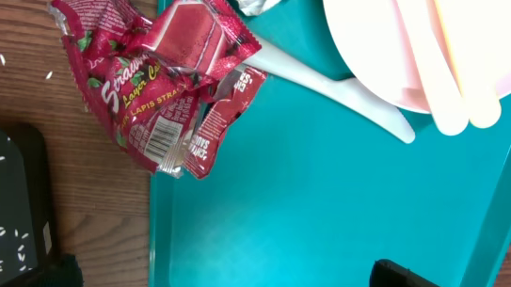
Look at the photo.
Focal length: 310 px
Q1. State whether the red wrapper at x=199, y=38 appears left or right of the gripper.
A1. left

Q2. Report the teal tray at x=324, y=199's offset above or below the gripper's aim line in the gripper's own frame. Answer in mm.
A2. down: 66

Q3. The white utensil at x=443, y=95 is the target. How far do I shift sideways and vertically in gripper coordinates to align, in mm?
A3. right: 145 / up: 23

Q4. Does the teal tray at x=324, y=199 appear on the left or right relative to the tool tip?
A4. right

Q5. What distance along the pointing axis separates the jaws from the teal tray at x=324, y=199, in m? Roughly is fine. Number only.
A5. 0.14

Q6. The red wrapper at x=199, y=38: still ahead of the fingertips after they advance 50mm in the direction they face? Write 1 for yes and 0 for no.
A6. 1

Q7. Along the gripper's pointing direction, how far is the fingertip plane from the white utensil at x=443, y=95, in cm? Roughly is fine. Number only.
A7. 13

